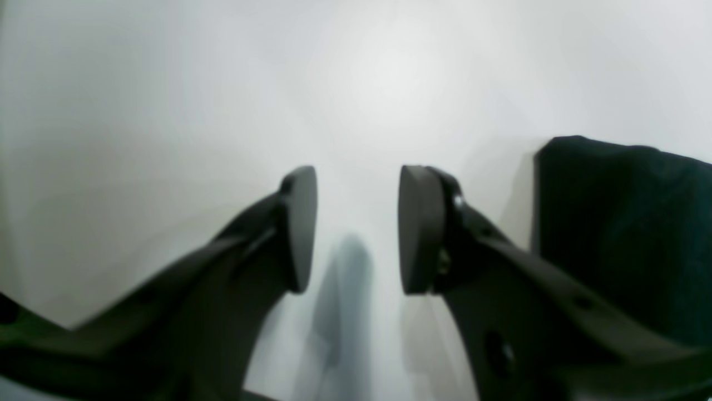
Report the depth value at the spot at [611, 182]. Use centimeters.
Close to 15.5cm.
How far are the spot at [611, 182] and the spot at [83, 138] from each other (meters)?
Best guess: 0.256m.
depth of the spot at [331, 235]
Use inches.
5.9in from the camera.
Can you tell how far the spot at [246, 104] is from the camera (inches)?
The spot at [246, 104] sits about 5.7in away.
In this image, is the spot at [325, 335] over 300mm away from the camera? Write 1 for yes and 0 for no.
0
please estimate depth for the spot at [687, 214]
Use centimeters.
Somewhere near 14.4cm.
